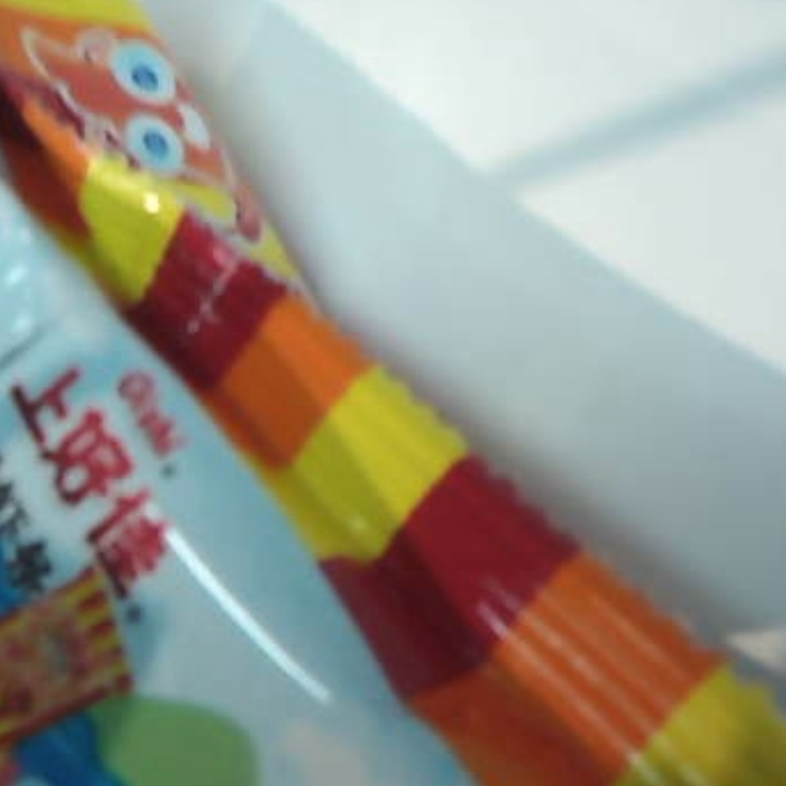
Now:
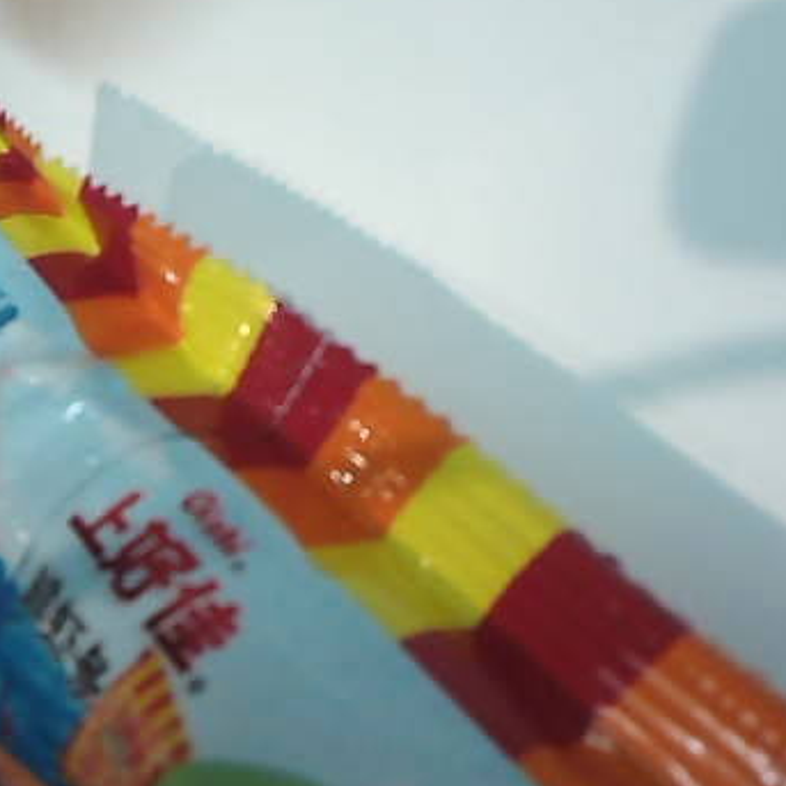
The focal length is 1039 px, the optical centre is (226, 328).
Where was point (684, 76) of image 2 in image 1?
out of view
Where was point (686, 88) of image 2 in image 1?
out of view
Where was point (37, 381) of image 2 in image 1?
moved
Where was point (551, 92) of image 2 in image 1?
out of view
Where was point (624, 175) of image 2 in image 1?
out of view
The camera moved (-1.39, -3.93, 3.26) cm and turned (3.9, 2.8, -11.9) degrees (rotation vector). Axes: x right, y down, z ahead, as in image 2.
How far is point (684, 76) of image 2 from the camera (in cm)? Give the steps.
Same point in image 1: out of view, so can't triangulate
Estimated depth ≈ 9.9 cm
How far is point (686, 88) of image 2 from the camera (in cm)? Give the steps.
Same point in image 1: out of view, so can't triangulate
Estimated depth ≈ 9.9 cm
